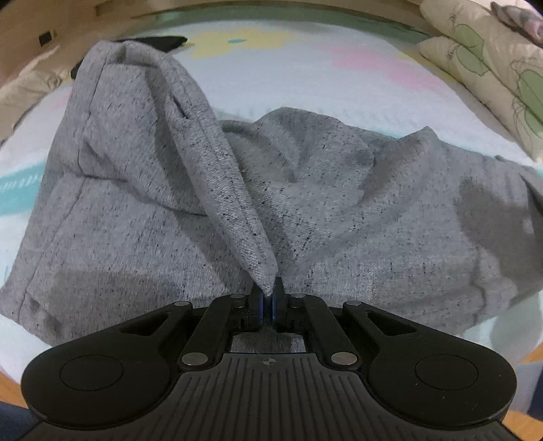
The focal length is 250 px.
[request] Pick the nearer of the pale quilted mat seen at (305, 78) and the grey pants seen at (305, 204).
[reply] grey pants
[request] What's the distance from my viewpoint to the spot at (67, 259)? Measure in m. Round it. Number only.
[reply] 0.15
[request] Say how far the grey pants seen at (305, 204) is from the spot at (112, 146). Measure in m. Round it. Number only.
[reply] 0.14
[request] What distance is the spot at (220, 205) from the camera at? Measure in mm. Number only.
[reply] 128
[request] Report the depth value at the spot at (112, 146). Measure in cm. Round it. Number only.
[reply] 15
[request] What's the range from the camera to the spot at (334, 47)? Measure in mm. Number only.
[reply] 485
